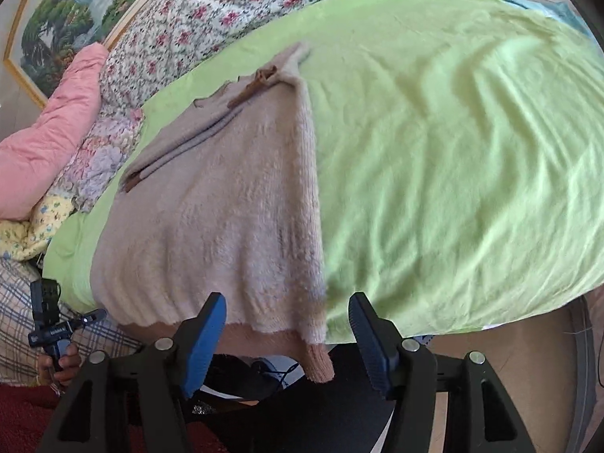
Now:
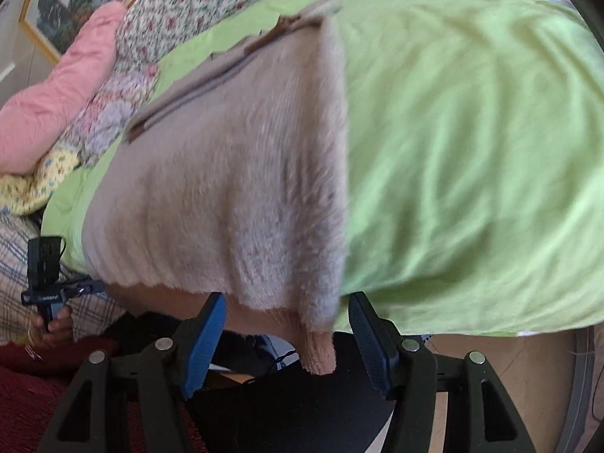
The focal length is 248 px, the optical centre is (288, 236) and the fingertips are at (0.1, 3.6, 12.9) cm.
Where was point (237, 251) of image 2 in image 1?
[250, 292]
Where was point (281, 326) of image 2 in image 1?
[285, 345]
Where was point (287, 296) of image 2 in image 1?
[289, 320]
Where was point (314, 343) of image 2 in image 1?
[314, 354]
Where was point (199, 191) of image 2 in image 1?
[217, 251]
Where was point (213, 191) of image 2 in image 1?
[229, 251]
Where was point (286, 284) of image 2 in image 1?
[288, 311]
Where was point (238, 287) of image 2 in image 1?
[251, 317]
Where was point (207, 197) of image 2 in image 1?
[224, 255]
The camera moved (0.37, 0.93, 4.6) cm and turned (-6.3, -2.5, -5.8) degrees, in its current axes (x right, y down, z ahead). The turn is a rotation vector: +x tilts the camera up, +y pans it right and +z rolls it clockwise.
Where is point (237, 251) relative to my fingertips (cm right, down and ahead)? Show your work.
In image 1: (250, 292)
Lens distortion: small
Without the rotation = (250, 292) rotated by (6.3, 2.5, 5.8) degrees = (258, 260)
Shift in x = 258 - 237 = 21 px
Pixels from centre = 258 - 288 = -30 px
Depth = (focal length × move right - pixels from centre × move ahead) / shift = (248 × 0.37 - (-30) × 4.6) / 21 = (91.76 - (-138)) / 21 = 229.76 / 21 = 10.9 cm
Right of the camera = (x - centre x) × depth / focal length = (237 - 288) × 10.9 / 248 = -2.2 cm
Down from the camera = (y - centre y) × depth / focal length = (251 - 236) × 10.9 / 248 = 0.7 cm
From the fingertips = (right, down, depth) - fingertips = (-2.2, 0.7, 10.9) - (0.1, 3.6, 12.9) = (-2.3, -2.9, -2.0) cm
Would closing now pinch that exact spot? no
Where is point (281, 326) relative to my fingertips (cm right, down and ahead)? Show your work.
In image 1: (285, 345)
Lens distortion: too large to triangulate
Depth by eye ≈ 12.9 cm
Right of the camera ≈ -0.4 cm
Down from the camera ≈ 4.9 cm
From the fingertips = (right, down, depth) - fingertips = (-0.4, 4.9, 12.9) - (0.1, 3.6, 12.9) = (-0.5, 1.3, 0.0) cm
Would closing now pinch that exact spot? maybe
